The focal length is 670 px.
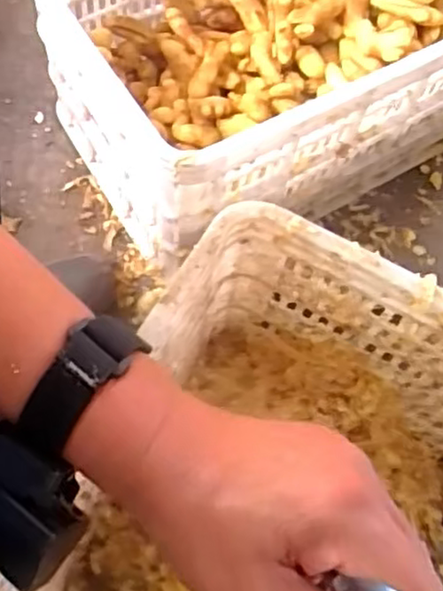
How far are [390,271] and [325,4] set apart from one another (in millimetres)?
436

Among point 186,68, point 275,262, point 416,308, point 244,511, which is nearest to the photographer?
point 244,511

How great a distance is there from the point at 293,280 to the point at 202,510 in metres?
0.36

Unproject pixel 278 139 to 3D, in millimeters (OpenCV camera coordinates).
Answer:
(52, -140, 591)

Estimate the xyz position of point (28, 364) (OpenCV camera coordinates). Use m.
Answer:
(-0.076, 0.026, 0.272)

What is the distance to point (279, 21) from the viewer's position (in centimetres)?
78.4

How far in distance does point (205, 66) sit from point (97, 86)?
0.569ft

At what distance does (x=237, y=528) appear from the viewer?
0.862 ft

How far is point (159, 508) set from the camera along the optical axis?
0.893 feet

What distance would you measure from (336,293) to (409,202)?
354mm

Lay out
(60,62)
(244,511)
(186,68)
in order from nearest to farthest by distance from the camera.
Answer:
(244,511)
(60,62)
(186,68)

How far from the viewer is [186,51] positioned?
823mm

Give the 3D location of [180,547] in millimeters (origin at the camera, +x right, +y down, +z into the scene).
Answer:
(-16, 92, 271)

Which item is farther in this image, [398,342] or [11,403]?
[398,342]

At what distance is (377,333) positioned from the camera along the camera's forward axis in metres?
0.61

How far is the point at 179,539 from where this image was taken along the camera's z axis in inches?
10.67

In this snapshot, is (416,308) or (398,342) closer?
(416,308)

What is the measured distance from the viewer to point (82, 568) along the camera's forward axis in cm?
69.6

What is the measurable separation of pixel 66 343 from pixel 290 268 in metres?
0.34

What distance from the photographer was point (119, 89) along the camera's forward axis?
2.025ft

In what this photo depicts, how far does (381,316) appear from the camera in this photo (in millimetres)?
586

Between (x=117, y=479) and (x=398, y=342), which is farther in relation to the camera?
(x=398, y=342)

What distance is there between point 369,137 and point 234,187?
0.565 feet
